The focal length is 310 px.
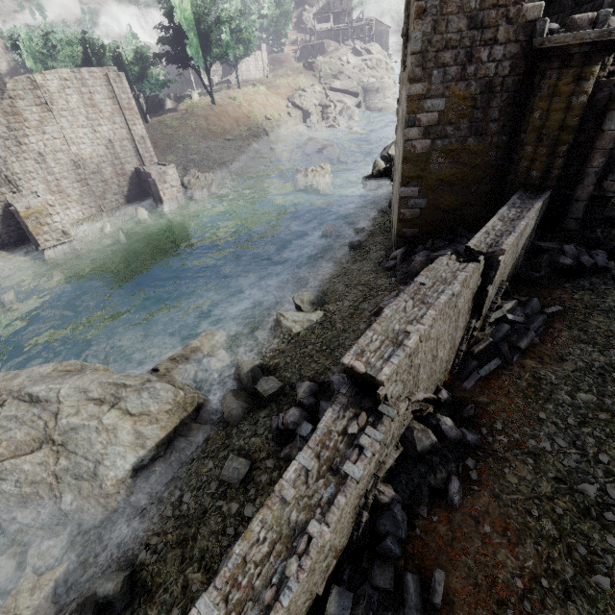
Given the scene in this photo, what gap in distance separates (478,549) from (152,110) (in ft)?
200

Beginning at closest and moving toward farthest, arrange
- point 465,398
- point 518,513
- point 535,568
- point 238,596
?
point 238,596
point 535,568
point 518,513
point 465,398

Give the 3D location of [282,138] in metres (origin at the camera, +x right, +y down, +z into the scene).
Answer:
(-3.52, -23.29, 42.47)

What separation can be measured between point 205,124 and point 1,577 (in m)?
44.9

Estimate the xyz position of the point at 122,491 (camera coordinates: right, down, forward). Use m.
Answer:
(-4.96, 4.93, 8.24)

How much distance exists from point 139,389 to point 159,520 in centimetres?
337

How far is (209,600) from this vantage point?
3.76 m

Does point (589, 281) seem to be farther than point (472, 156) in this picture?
No

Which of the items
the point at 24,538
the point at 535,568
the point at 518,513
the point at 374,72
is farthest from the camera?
the point at 374,72

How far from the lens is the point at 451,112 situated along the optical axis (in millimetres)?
10609

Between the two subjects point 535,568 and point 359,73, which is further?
point 359,73

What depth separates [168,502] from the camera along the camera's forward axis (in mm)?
7801

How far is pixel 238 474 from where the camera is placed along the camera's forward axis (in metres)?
7.47

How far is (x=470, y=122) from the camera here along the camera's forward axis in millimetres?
10695

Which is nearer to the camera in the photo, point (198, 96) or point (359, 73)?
point (198, 96)

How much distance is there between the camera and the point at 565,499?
550 cm

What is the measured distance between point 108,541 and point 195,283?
13.9 meters

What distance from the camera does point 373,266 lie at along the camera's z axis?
13.8 m

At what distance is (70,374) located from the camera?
31.6 ft

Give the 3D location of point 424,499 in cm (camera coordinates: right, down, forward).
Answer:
(225, 370, 593)

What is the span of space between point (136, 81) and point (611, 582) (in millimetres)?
52697

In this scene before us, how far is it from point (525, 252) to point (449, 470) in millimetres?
7967

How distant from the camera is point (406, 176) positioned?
12055mm
